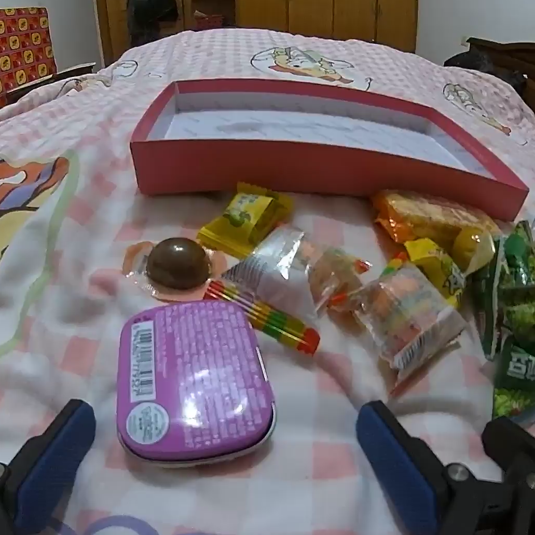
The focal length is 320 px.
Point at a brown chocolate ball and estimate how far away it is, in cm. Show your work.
Position in the image: (178, 261)
Endpoints: (147, 258), (210, 268)
Span in the image = √((210 − 147)² + (268 − 258)²) = 64 px
True span ≈ 2.8 cm
Depth = focal length × true span ÷ span in the image = 320 × 2.8 ÷ 64 = 14.0 cm
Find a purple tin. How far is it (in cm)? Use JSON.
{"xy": [195, 399], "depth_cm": 9.0}
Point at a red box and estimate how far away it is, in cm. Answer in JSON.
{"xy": [307, 130], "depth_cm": 22.8}
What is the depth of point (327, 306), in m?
0.12
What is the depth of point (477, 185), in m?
0.15
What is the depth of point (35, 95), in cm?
45.9
